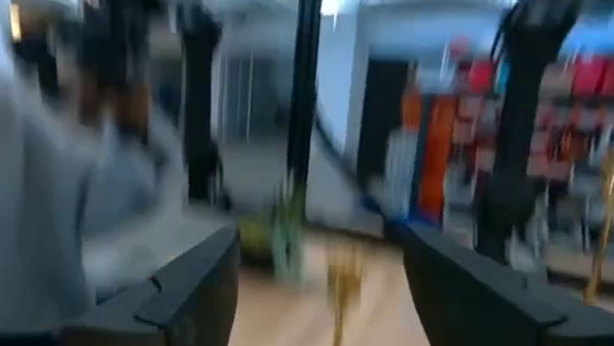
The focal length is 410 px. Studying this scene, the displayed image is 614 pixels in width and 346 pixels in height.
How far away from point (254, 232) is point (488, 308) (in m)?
0.571

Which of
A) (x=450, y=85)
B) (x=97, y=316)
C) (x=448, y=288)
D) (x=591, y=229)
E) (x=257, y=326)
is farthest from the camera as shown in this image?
(x=450, y=85)

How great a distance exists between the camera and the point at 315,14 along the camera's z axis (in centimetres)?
77.4

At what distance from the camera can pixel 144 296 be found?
65mm

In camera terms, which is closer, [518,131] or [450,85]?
[518,131]

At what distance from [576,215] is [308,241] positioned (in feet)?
6.484

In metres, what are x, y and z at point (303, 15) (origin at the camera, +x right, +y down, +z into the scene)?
(-0.008, -0.299, 0.776)

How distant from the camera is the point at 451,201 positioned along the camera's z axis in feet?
9.219

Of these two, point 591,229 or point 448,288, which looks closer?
point 448,288

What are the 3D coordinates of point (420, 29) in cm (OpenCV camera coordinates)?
(115.2, -146.2, 423.3)

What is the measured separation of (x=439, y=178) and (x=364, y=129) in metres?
1.778

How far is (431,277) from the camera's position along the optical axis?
91 millimetres

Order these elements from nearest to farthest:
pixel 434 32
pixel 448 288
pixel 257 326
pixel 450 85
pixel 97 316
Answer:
pixel 97 316 → pixel 448 288 → pixel 257 326 → pixel 450 85 → pixel 434 32

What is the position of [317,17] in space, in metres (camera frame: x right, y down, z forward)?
(0.018, -0.296, 0.776)

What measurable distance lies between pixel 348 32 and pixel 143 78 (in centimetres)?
405.5

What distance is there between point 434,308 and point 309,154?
0.722 meters

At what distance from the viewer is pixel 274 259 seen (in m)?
0.605

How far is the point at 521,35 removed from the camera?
0.614 m

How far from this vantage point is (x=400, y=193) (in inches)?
120.03

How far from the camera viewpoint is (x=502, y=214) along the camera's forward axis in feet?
2.210

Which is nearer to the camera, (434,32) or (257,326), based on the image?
(257,326)

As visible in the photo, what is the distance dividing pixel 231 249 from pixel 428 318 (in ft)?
0.153

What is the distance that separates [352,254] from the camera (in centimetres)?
78.7
